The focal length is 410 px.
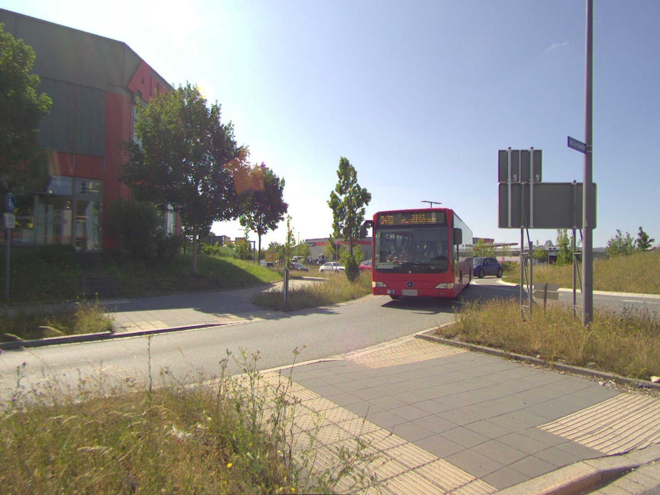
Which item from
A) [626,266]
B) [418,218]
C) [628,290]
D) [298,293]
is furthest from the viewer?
[626,266]

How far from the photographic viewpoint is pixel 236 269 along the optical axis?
2128 cm

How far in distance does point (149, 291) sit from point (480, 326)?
37.8 ft

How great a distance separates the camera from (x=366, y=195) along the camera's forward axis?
65.2 feet

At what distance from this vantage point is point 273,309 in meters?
11.2

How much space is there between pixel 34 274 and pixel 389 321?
42.0 feet

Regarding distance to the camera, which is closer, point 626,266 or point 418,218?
point 418,218

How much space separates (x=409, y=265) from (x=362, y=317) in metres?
3.43

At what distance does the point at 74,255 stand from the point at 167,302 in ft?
30.9

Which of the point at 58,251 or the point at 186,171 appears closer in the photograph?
the point at 186,171

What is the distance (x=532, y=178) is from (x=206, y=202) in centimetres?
1178

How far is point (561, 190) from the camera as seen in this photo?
838 centimetres

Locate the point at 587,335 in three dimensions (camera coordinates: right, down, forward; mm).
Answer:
(3662, 1208, 5922)

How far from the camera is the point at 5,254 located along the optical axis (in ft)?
53.0

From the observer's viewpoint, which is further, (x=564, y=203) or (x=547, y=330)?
(x=564, y=203)

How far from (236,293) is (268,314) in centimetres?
440

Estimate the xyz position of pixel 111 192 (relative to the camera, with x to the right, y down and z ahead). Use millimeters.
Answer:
(-11522, -2798, 21032)

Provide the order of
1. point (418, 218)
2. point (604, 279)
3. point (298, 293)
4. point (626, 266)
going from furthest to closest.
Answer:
1. point (626, 266)
2. point (604, 279)
3. point (298, 293)
4. point (418, 218)

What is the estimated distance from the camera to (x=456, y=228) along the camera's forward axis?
490 inches

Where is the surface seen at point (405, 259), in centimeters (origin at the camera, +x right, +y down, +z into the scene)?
(259, 40, 1406)

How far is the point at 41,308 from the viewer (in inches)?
362

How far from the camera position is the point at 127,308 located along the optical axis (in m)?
10.7

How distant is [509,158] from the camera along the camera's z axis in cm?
839
